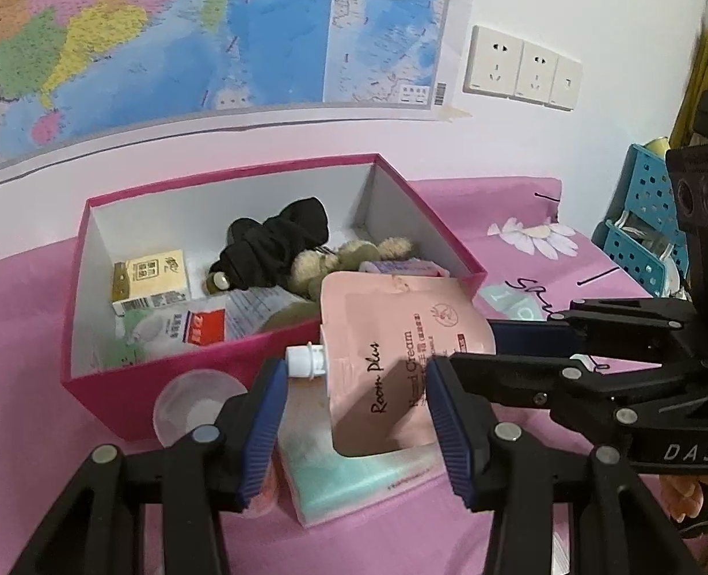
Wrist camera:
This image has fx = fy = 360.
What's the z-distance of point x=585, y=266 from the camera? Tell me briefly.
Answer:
Estimated at 16.6 inches.
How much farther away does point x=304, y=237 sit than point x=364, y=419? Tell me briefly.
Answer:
6.4 inches farther.
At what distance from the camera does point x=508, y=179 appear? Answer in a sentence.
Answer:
It's roughly 18.9 inches from the lens.
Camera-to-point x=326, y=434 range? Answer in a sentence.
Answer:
It's about 7.0 inches away.
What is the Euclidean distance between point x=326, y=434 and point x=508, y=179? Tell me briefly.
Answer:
Roughly 18.0 inches in a straight line.
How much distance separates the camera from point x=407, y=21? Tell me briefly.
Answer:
11.2 inches or so.
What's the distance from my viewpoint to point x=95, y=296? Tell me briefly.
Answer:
Roughly 8.6 inches from the viewpoint.
